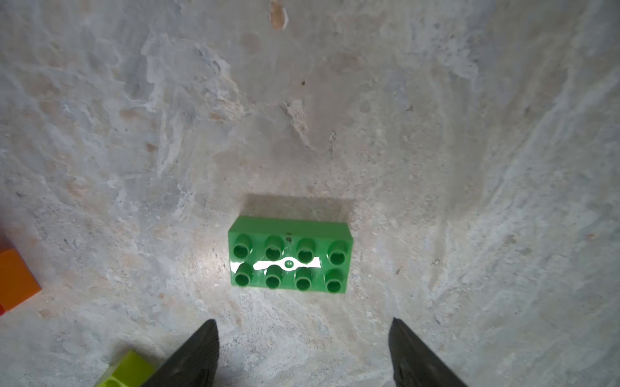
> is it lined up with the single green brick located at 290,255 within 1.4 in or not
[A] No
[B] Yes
[B]
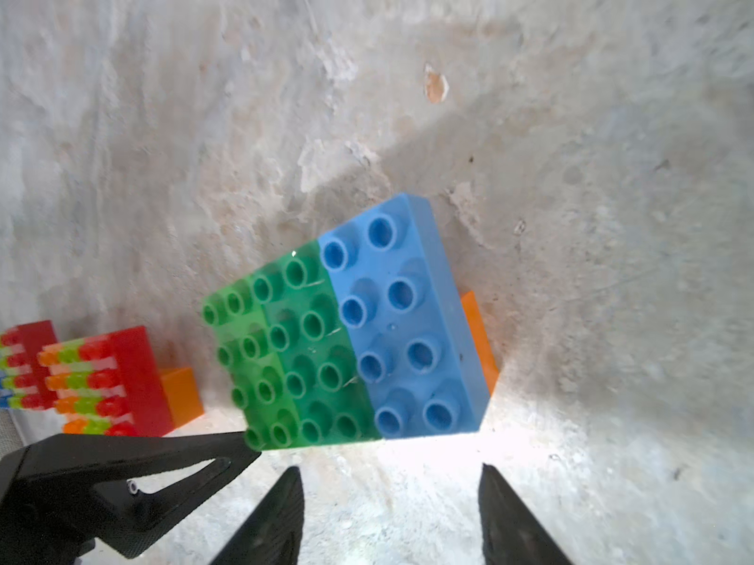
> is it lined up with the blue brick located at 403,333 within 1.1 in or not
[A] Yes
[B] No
[B]
